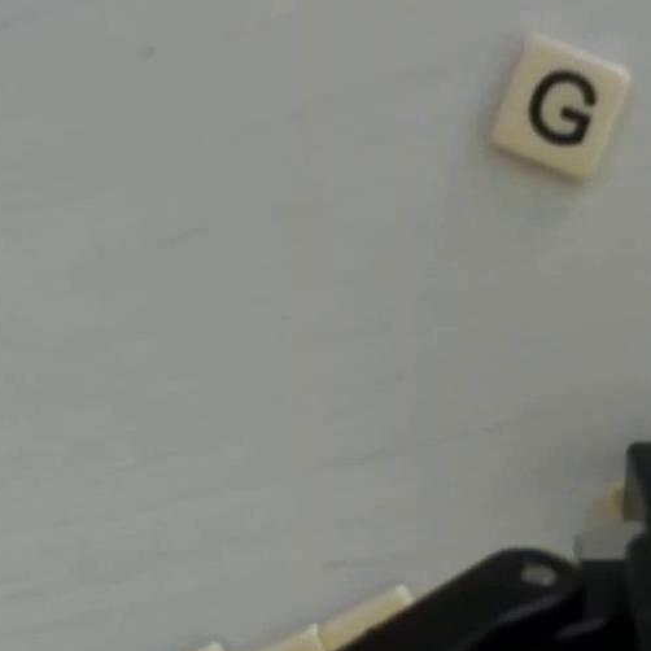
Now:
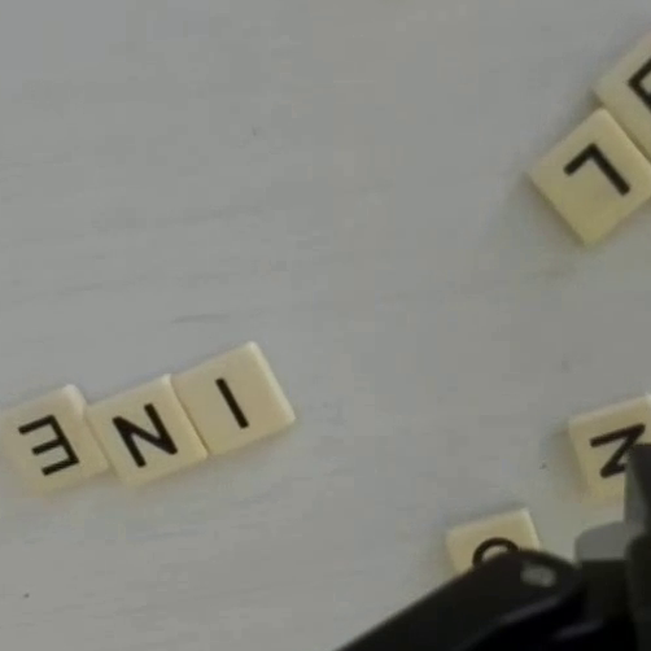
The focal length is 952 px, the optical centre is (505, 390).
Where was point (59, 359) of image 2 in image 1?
[199, 616]
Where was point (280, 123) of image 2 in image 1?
[422, 366]
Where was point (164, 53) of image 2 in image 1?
[302, 308]
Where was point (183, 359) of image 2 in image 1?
[328, 607]
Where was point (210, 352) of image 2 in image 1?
[357, 598]
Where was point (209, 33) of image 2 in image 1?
[347, 284]
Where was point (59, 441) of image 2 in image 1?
out of view
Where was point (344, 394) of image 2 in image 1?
hidden
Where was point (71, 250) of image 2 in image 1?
[211, 507]
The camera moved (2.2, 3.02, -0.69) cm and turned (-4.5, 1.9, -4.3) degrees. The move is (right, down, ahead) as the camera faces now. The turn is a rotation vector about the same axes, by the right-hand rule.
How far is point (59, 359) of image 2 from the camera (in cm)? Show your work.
Same point in image 1: (199, 616)
Lens distortion: small
Corrected for the turn = (199, 616) rotated by (4.5, -1.9, 4.3) degrees = (155, 516)
Disparity in y = 516 - 359 = 157 px
Pixels from centre = 516 - 390 = 126 px
Depth = (focal length * move down - pixels from centre * move ahead) / disparity = (952 * 3.02 - 126 * (-0.69)) / 157 = (2875.04 - (-86.94)) / 157 = 2961.98 / 157 = 18.9 cm
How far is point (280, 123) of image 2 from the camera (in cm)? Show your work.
Same point in image 1: (422, 366)
Lens distortion: small
Corrected for the turn = (422, 366) rotated by (4.5, -1.9, 4.3) degrees = (394, 283)
Disparity in y = 283 - 123 = 160 px
Pixels from centre = 283 - 390 = -107 px
Depth = (focal length * move down - pixels from centre * move ahead) / disparity = (952 * 3.02 - (-107) * (-0.69)) / 160 = (2875.04 - 73.83) / 160 = 2801.21 / 160 = 17.5 cm
